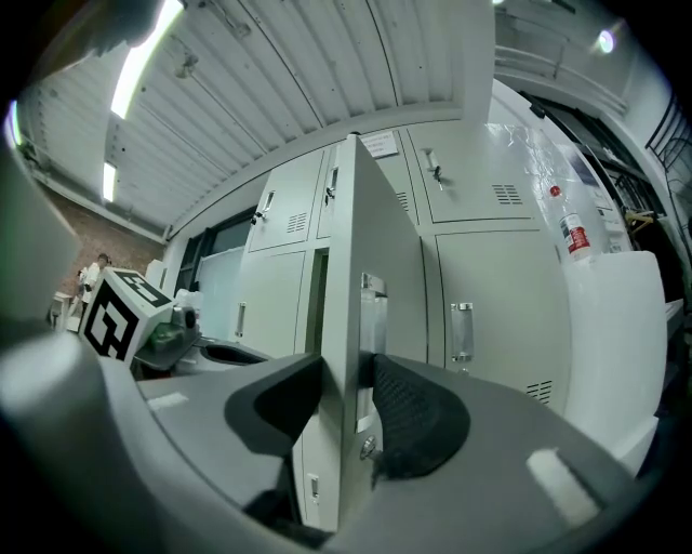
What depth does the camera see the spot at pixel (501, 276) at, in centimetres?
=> 25.1 centimetres
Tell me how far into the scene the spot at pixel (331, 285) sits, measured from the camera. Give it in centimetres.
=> 10.9 centimetres
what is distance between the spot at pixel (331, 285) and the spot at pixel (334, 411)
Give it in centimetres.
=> 8.4 centimetres
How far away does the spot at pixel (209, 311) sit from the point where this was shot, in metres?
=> 1.814 metres
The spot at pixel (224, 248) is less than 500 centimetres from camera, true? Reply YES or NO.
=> YES
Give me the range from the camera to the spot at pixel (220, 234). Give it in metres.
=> 2.394 metres
